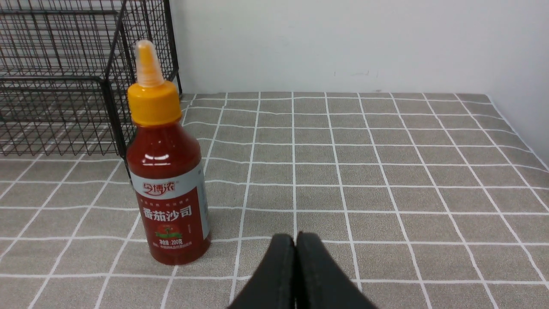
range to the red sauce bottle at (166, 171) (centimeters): 27.2
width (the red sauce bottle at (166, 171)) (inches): 2.0
